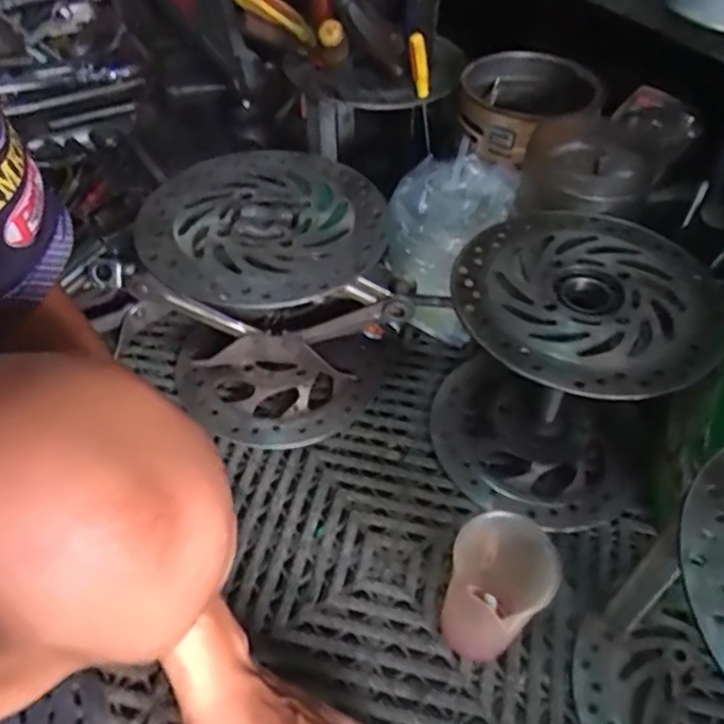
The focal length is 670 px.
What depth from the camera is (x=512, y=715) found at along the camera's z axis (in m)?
0.508

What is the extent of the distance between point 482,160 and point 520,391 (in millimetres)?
262

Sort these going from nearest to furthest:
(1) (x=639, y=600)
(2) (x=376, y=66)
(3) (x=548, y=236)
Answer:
1. (1) (x=639, y=600)
2. (3) (x=548, y=236)
3. (2) (x=376, y=66)

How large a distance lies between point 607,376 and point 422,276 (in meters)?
0.275

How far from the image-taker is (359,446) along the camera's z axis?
66.8cm

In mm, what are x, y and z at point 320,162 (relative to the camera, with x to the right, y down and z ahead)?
(-41, -199, 669)

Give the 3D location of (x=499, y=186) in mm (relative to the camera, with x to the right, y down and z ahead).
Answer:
(145, -185, 697)

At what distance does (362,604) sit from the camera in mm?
559

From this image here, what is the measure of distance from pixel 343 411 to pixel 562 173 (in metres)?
0.314

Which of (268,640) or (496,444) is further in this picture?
(496,444)

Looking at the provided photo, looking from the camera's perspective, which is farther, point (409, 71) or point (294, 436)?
point (409, 71)

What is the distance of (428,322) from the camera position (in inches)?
29.31

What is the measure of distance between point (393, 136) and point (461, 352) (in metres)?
0.463

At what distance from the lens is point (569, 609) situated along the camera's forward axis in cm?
56.7

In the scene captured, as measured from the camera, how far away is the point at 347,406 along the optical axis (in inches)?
27.44

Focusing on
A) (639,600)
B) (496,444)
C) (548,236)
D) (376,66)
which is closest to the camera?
(639,600)

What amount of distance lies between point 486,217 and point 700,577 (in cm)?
41.9

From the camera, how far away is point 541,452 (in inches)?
25.43

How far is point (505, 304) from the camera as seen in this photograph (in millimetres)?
531

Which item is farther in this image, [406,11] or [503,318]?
[406,11]

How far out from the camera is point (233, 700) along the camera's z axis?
1.396 feet

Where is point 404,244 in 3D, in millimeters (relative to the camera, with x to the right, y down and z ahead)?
(44, -122, 691)

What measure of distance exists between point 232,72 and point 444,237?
0.467 m
